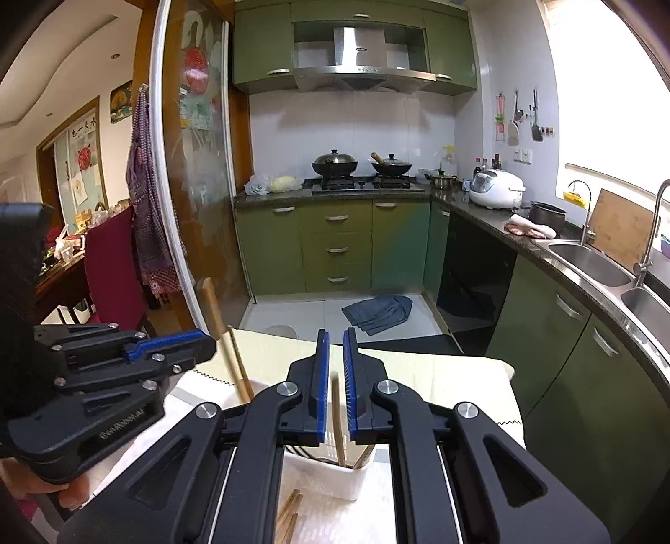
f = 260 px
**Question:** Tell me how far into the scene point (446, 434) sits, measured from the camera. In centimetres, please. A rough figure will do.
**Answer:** 6 centimetres

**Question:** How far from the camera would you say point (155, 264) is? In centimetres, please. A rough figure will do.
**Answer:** 104 centimetres

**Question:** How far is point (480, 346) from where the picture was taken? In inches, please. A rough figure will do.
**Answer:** 42 inches

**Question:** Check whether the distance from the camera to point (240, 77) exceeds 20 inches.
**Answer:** Yes

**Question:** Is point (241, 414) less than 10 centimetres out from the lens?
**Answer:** Yes

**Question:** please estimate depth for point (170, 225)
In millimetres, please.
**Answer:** 844 millimetres

